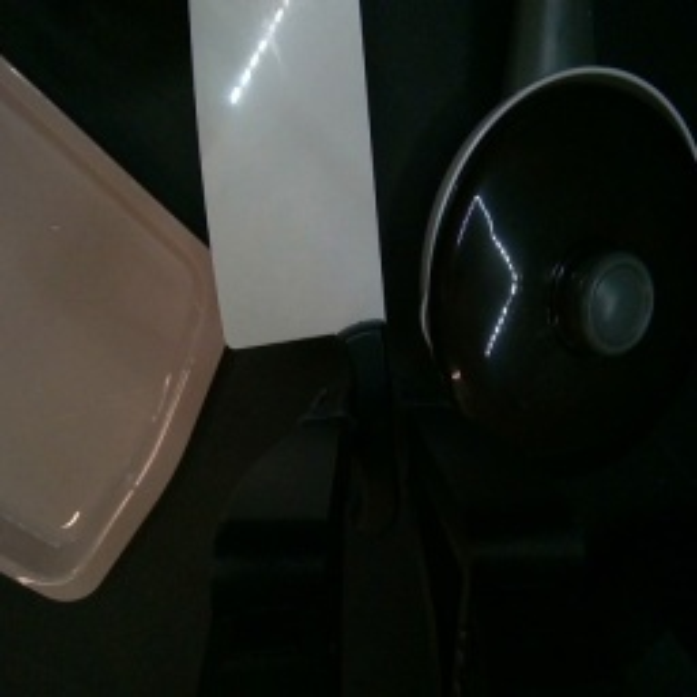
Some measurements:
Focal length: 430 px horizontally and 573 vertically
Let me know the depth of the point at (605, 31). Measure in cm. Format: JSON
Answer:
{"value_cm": 18.6}
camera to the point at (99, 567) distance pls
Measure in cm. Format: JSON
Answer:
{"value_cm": 22.0}
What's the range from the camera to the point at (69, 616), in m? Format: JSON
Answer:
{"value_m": 0.228}
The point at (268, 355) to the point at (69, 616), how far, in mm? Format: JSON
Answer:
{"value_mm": 156}
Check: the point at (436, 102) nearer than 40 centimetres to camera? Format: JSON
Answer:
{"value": true}
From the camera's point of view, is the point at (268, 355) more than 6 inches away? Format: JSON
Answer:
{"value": true}
